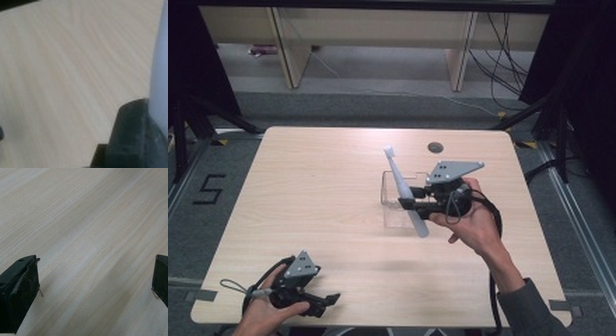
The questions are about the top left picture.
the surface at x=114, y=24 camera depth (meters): 0.47
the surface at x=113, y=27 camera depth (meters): 0.47
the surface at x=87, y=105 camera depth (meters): 0.37
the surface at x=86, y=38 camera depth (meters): 0.46
